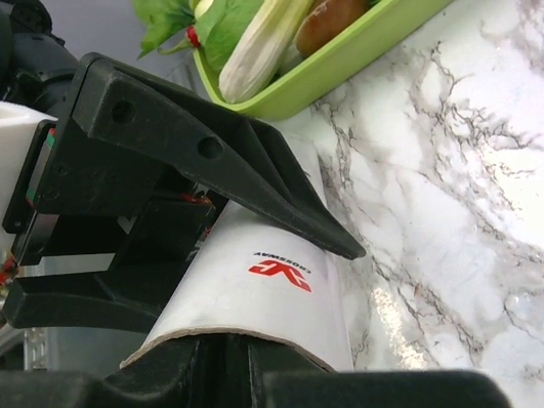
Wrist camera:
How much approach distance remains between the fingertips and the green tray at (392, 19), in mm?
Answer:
In the gripper's forward direction, the gap from the tips to the green tray at (392, 19) measures 339 millimeters.
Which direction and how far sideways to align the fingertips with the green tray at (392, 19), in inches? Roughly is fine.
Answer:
Lining my fingers up with the green tray at (392, 19) takes a sideways move of 6 inches to the right.
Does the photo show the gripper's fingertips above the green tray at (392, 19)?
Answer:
No.
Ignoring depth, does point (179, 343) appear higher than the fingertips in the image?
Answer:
No.
